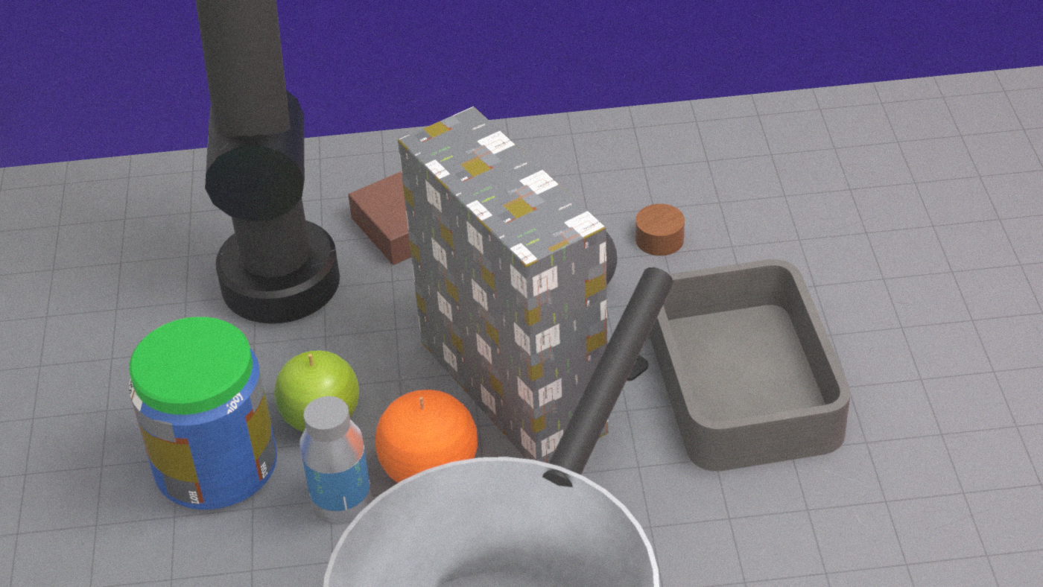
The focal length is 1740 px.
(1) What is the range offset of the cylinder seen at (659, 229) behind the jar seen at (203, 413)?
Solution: about 0.23m
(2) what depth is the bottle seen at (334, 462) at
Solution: about 1.17m
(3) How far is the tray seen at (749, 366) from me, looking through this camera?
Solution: about 1.31m
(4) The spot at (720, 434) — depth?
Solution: about 1.21m
